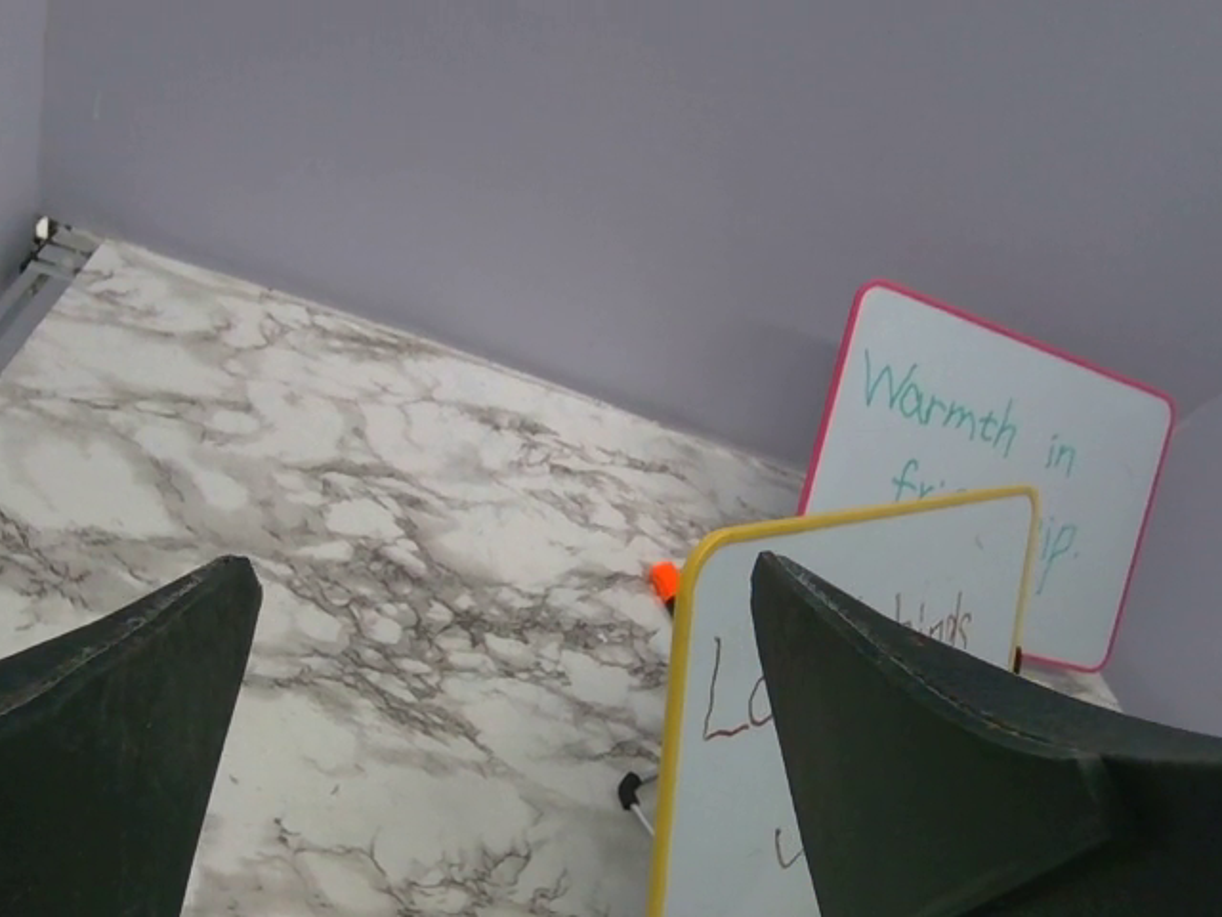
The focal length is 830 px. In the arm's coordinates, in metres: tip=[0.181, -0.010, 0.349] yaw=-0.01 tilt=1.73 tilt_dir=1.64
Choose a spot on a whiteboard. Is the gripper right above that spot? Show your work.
Whiteboard: pixel (925, 558)
Going straight down, the gripper lands: below the picture
Error right in the picture ≈ 0.303 m
Error up in the picture ≈ 0.227 m
Picture right, in the arm's axes = (cos(yaw), sin(yaw)) = (cos(-0.01), sin(-0.01)) = (1.000, -0.010)
Picture up, in the arm's axes = (-sin(yaw), cos(yaw)) = (0.010, 1.000)
Move = error right * picture right + error up * picture up = 0.303 * (1.000, -0.010) + 0.227 * (0.010, 1.000) = (0.305, 0.224) m
Goal = tip + move = (0.181, -0.010) + (0.305, 0.224) = (0.486, 0.214) m
Distance to move = sqrt(0.305^2 + 0.224^2) = 0.378 m
Lined up (within 0.02 m)? 0.378 >= 0.02, so no
